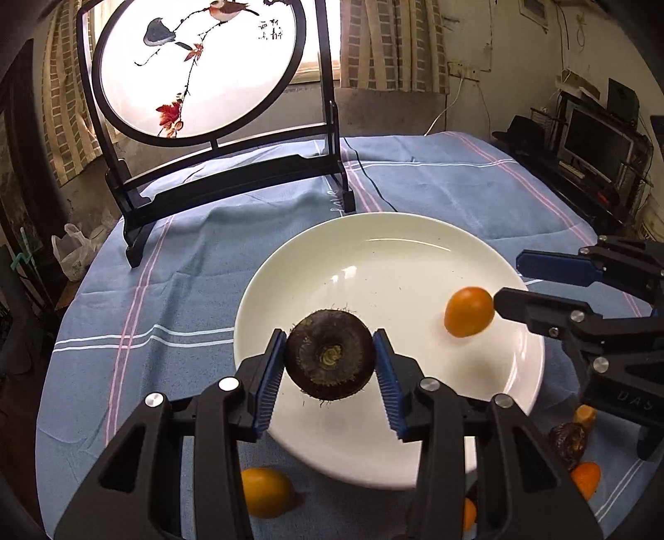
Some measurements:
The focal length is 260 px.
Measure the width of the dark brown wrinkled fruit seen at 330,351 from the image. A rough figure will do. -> 0.04 metres.
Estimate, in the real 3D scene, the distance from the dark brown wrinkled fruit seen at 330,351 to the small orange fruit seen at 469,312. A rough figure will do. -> 0.11 metres.
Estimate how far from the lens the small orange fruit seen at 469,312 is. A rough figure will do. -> 0.16 metres.
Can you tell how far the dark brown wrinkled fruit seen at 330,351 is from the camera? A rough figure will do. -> 0.11 metres.
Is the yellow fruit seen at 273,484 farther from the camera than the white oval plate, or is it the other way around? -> The white oval plate.
